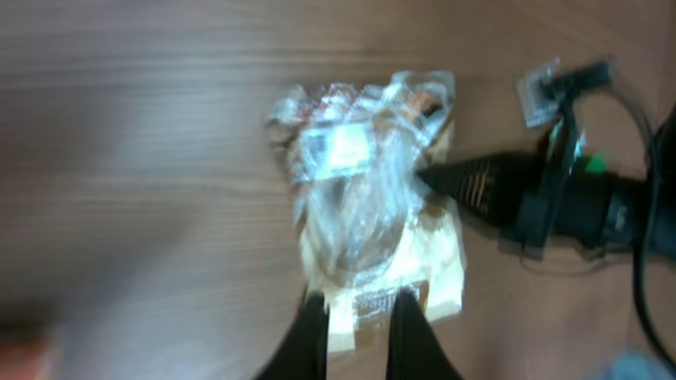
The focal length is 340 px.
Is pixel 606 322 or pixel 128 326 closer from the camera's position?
pixel 128 326

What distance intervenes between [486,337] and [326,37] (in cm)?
42.9

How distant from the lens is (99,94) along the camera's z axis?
0.677 ft

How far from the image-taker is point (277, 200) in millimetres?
277

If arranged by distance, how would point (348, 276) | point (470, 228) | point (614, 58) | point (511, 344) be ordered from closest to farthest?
point (348, 276)
point (470, 228)
point (511, 344)
point (614, 58)

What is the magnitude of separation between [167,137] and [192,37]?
70 millimetres

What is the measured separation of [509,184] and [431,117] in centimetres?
12.9

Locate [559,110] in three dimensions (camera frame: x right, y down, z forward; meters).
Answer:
(0.146, -0.054, 0.226)

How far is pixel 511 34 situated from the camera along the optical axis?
417mm

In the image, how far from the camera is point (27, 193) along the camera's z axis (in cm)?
19.4

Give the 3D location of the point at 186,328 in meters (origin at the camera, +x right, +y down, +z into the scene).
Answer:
(-0.113, 0.101, 0.250)

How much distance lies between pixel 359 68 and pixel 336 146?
0.077m

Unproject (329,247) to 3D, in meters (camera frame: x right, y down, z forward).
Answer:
(-0.009, 0.049, 0.300)

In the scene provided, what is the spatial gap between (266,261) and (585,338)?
687mm

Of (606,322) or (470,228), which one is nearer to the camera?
(470,228)

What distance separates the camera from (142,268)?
23.0 cm

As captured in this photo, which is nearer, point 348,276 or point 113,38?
point 113,38

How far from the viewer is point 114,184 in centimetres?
21.6

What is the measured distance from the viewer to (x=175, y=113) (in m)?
0.230

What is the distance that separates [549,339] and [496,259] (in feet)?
0.793

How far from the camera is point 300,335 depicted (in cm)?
7.1

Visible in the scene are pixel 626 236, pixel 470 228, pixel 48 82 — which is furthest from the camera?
pixel 470 228

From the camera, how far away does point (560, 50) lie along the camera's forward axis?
480mm
